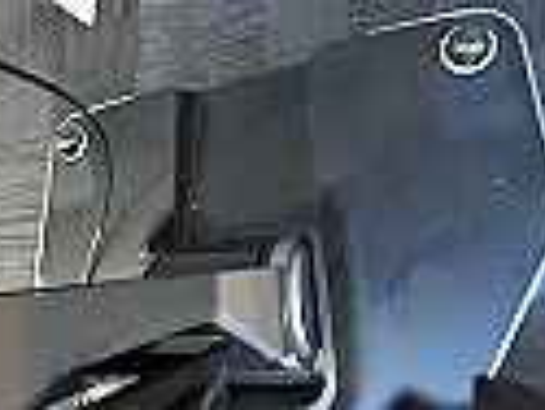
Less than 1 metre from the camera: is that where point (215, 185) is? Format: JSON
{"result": true}
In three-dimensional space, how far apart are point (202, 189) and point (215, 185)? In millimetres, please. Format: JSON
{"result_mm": 20}
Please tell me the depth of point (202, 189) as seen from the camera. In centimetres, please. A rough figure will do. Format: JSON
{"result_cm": 51}
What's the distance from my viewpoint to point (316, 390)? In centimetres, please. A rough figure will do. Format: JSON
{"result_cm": 37}
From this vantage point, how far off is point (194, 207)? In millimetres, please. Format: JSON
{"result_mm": 505}
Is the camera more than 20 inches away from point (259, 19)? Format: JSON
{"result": true}
